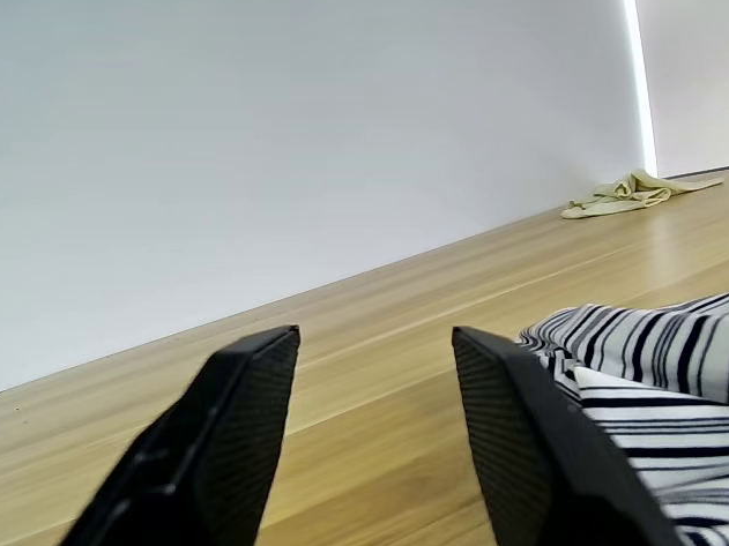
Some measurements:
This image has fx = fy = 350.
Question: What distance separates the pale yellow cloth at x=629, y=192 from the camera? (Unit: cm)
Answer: I'd say 67.3 centimeters.

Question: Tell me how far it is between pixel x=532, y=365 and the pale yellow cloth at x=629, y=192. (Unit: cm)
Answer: ~78.7 centimeters

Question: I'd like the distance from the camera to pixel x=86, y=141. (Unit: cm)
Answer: Estimated at 50.9 centimeters.

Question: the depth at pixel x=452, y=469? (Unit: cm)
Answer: About 16.1 centimeters from the camera.

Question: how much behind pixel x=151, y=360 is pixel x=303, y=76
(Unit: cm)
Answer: by 10.5 centimeters

